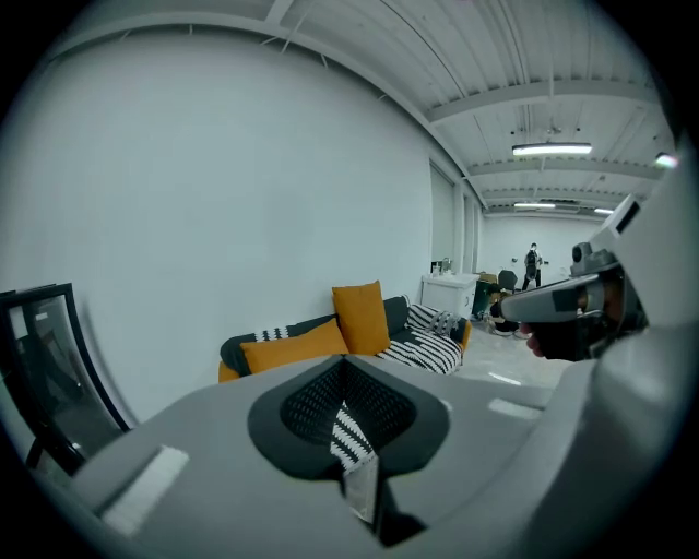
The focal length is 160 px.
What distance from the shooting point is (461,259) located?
9.541ft

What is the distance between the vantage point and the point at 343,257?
110.1cm

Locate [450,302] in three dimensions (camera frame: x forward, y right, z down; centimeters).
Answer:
(165.6, 113.9, 26.6)

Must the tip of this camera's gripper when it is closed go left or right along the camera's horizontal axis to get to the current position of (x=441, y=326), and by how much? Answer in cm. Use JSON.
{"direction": "right", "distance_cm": 81.0}

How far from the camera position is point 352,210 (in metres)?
1.092

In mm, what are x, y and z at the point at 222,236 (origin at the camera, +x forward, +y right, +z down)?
(652, -595, -202)

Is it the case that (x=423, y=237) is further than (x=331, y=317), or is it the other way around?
(x=423, y=237)

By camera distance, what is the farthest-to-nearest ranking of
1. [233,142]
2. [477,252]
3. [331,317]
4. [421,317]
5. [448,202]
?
1. [477,252]
2. [448,202]
3. [421,317]
4. [331,317]
5. [233,142]

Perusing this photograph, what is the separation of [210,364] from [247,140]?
118.8 cm

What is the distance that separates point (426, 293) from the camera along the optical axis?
1.844m

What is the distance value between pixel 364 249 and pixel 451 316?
0.956 m

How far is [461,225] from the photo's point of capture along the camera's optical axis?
108.78 inches

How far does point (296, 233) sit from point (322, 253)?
0.206m

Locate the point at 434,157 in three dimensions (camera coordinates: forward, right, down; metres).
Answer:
(1.863, 1.214, -1.726)

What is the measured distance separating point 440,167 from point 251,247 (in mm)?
2861

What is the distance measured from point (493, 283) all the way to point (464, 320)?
1.423m

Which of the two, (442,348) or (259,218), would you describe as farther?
(442,348)

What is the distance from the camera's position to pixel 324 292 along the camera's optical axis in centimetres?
104.8

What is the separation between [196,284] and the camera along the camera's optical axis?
23.63 inches

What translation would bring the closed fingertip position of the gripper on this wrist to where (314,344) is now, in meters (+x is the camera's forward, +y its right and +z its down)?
(0.693, -0.185, 0.283)

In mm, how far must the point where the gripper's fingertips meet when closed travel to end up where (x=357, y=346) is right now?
925

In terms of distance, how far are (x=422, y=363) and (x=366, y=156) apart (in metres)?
1.557

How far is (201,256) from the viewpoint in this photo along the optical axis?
1.979 feet

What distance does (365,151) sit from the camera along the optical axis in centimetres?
108.7

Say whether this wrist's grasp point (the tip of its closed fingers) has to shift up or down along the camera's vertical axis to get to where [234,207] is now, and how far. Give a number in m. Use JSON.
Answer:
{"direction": "up", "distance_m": 0.398}

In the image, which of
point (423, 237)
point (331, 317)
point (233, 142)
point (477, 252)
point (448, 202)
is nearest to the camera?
point (233, 142)
